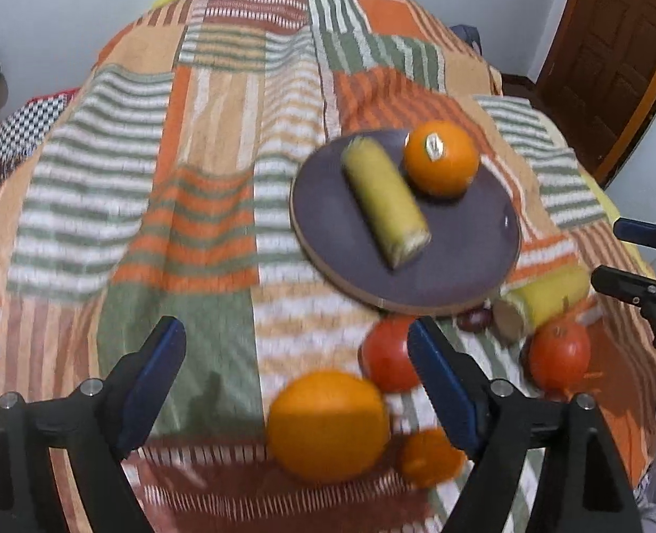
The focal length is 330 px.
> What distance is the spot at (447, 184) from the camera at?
24.7 centimeters
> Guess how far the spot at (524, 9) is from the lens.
118.5 centimeters
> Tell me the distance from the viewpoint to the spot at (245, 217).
23.8 centimeters
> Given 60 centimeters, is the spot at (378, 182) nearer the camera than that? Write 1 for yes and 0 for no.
1
